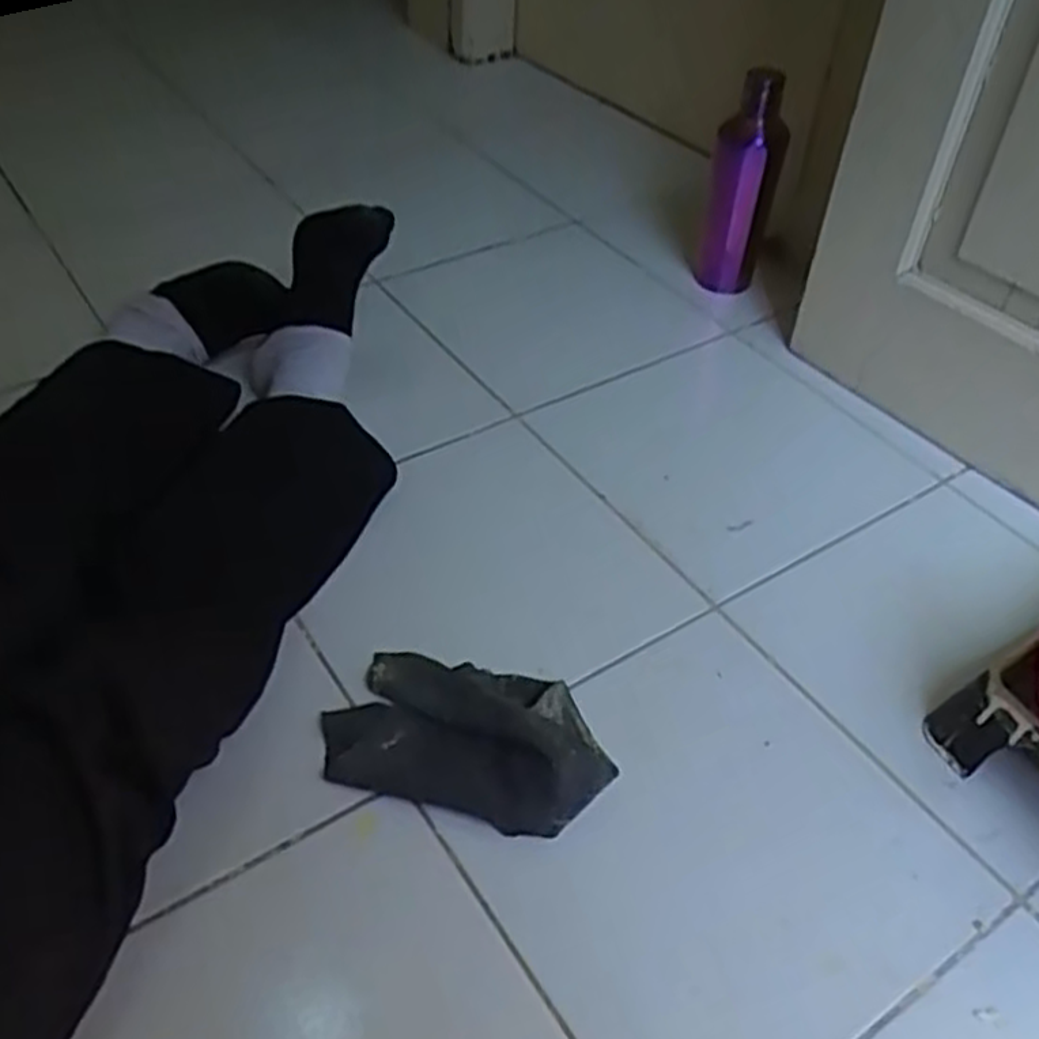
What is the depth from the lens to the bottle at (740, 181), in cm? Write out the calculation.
Edge pixels: (772, 67), (711, 291)
True size across the line of sight ~ 25.7 cm
Size in the image = sqrt((772 - 711)**2 + (291 - 67)**2) = 232 px
Focal length ~ 980 px
Depth = focal length * true size / size in the image = 980 * 25.7 / 232 = 108.6 cm
